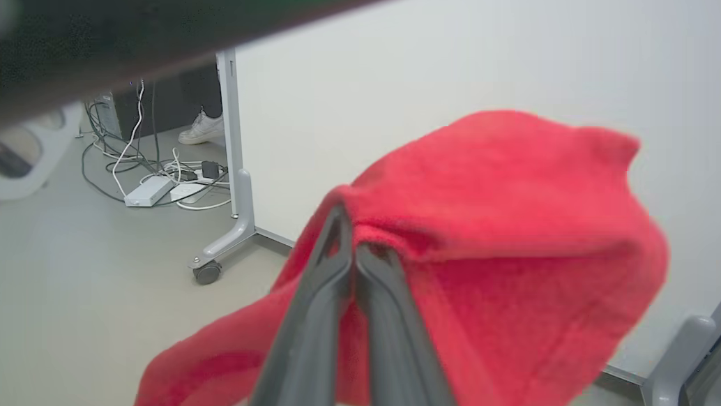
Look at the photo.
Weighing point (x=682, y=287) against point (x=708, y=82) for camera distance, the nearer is point (x=708, y=82).
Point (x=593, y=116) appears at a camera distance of 49.1 centimetres.
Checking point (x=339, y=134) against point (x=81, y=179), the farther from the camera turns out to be point (x=81, y=179).
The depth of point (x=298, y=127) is 75.1 centimetres.
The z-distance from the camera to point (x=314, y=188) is 79.3 centimetres.
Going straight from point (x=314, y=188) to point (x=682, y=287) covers 68.8 centimetres.
